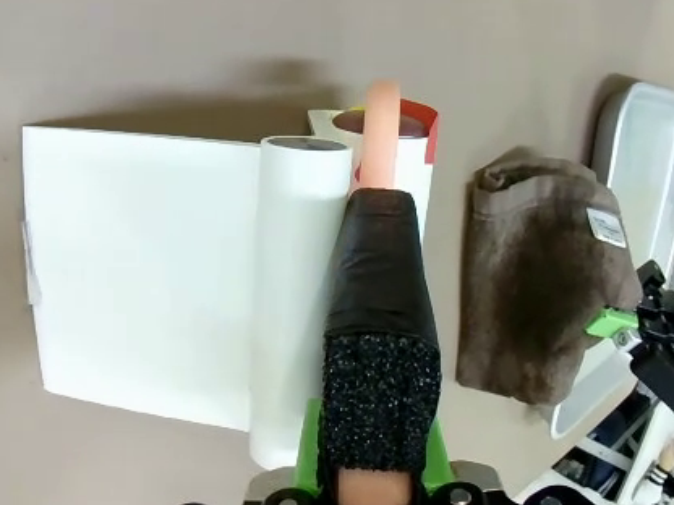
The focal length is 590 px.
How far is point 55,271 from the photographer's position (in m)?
0.190

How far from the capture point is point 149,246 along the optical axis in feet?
0.598

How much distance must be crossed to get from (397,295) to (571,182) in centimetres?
28.8

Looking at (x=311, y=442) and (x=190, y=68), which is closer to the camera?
(x=311, y=442)

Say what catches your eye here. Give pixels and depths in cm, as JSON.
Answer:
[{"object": "white roll", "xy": [297, 287], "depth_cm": 16.5}]

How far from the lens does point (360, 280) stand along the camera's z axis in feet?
0.385

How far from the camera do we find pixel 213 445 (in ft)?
0.923

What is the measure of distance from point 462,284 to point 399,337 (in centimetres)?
29.8

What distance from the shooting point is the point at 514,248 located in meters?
0.378

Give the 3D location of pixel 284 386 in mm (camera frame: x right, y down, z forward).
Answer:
(-16, 41, 177)

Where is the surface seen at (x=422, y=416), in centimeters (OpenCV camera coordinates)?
(1.5, 3.0, 10.3)

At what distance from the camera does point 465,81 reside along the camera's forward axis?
326 mm

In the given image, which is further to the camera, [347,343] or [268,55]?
[268,55]

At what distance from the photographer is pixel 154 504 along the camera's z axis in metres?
0.267

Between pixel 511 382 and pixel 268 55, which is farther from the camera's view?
pixel 511 382

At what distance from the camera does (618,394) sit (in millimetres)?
793

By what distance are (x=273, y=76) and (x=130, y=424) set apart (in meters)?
0.164

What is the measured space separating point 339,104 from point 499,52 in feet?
0.440
